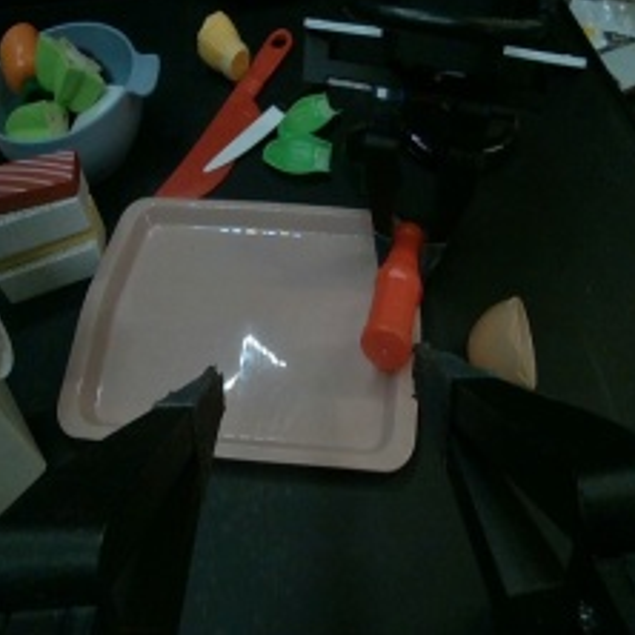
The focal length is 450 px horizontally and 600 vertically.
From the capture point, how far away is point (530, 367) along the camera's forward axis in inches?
10.07

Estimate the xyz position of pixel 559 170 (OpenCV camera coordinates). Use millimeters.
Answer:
(195, -89, 360)

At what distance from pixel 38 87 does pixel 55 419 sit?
206 millimetres

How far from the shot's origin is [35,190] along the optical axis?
0.265 metres

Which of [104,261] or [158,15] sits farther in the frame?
[158,15]

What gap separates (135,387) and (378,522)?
16.0 cm

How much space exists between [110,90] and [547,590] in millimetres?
365

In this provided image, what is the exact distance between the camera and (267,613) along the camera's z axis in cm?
22.8

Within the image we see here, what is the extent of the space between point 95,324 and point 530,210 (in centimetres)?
31.8

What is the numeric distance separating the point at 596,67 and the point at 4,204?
0.492m

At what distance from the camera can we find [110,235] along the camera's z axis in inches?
13.17

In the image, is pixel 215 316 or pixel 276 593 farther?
pixel 215 316

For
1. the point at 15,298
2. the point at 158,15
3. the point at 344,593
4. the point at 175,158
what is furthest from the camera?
the point at 158,15

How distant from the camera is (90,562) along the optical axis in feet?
0.225

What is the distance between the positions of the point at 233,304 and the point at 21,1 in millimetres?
408

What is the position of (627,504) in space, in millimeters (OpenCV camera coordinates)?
(50, 23, 73)

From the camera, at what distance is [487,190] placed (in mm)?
352

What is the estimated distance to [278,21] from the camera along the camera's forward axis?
17.92 inches

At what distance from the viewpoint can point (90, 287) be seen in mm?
300

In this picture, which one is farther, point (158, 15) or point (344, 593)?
point (158, 15)

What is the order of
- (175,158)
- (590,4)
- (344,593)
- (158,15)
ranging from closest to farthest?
(344,593), (175,158), (158,15), (590,4)

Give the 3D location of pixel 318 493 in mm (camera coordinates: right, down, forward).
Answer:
(1, 74, 253)

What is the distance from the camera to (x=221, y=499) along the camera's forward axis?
0.252m
